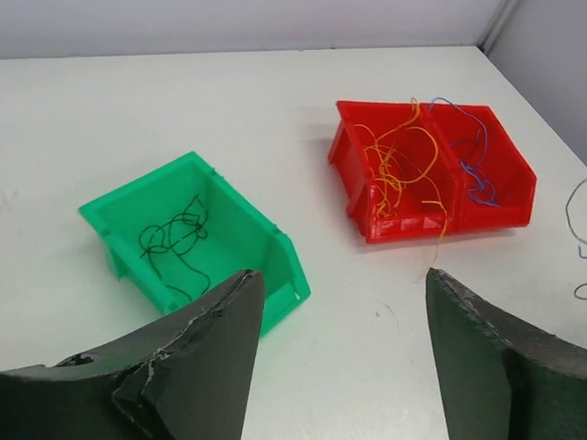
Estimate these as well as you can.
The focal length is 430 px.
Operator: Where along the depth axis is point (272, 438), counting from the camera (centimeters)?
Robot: 37.7
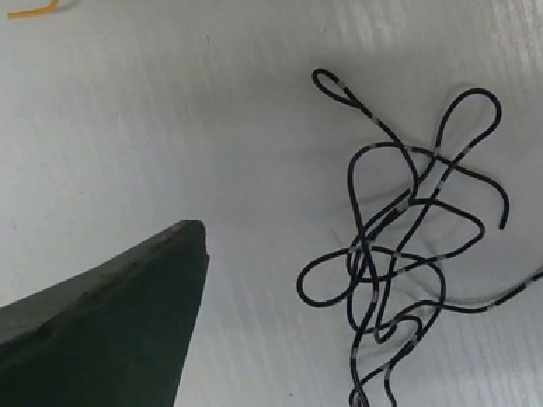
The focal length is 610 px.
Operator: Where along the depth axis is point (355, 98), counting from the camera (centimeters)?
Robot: 16.9
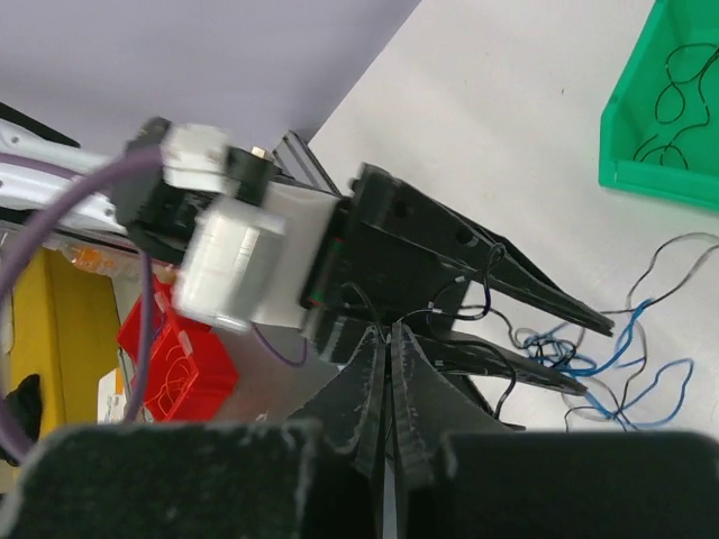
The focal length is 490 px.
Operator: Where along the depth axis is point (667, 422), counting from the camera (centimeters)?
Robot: 36.7
